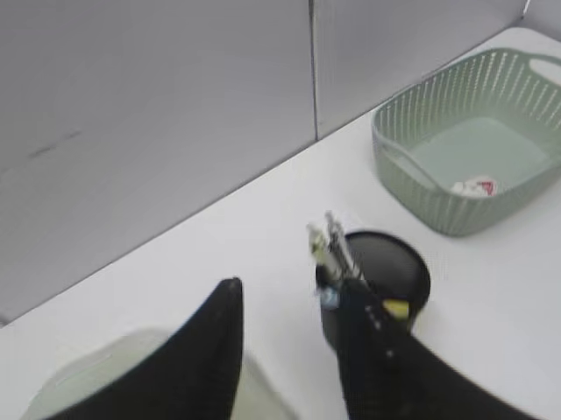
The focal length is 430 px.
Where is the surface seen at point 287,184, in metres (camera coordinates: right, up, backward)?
(0.007, 0.011, -0.491)

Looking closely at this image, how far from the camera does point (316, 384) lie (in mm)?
364

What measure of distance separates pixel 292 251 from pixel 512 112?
30.2 cm

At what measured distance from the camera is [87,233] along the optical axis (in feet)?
1.34

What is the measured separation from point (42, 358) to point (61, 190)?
16.2 centimetres

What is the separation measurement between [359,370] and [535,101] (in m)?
0.48

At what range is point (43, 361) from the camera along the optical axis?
1.300ft

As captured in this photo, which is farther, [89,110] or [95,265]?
[95,265]

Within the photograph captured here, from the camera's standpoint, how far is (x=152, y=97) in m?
0.35

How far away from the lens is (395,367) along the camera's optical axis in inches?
3.00

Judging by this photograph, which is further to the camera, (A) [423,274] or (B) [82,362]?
(B) [82,362]

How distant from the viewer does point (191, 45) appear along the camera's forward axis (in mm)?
345

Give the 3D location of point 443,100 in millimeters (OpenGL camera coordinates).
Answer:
(183, 106, -489)

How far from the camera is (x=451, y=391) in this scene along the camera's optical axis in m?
0.07

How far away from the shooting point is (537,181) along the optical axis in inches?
14.66

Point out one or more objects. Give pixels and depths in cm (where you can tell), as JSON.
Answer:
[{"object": "waste paper", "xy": [473, 185], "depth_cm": 44.2}, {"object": "pen holder", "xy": [387, 270], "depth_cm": 33.3}, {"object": "yellow eraser", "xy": [397, 307]}]

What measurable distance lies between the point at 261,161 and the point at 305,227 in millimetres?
98

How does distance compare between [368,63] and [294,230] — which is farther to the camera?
[368,63]
